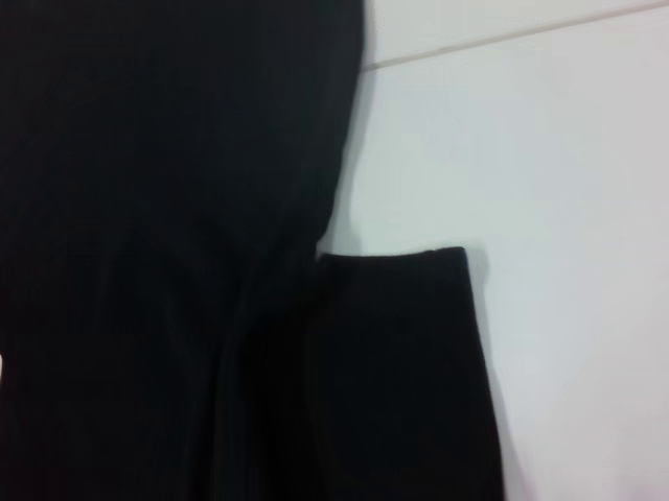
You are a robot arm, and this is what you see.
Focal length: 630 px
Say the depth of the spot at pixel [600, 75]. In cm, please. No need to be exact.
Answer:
28 cm
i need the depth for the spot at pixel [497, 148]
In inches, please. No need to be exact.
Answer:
11 in
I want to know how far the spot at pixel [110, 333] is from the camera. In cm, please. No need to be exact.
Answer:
29 cm
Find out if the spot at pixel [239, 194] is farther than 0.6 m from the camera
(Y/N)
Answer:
N
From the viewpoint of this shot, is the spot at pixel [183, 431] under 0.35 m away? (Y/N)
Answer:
Y
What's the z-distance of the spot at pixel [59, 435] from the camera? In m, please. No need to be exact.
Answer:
0.27 m
